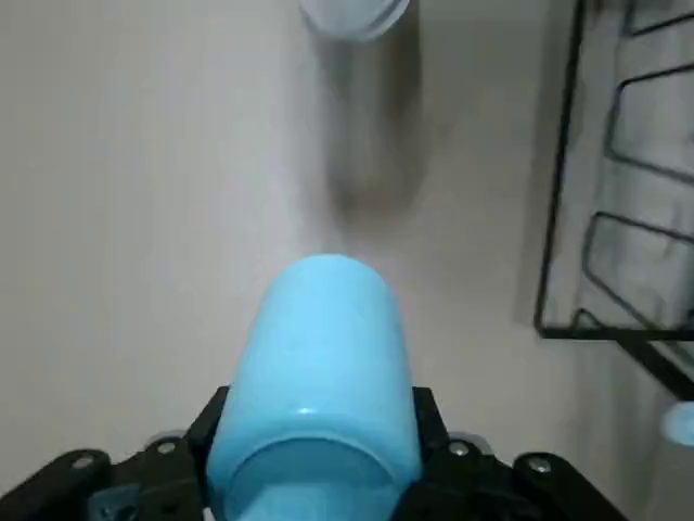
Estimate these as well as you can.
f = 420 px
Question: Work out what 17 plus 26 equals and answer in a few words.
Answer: It equals 43.

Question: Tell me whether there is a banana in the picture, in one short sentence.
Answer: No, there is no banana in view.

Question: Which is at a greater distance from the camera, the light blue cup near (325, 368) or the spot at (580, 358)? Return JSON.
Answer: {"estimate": "spot at (580, 358)"}

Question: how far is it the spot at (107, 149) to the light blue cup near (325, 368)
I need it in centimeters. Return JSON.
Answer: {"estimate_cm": 26.9}

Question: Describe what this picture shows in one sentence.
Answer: A black gripper holds a light blue cup above a pale surface, with a whitish round object at the top and a black wire rack on the right.

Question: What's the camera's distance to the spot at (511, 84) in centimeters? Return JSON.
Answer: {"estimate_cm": 26.6}

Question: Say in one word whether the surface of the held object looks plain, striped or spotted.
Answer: Plain

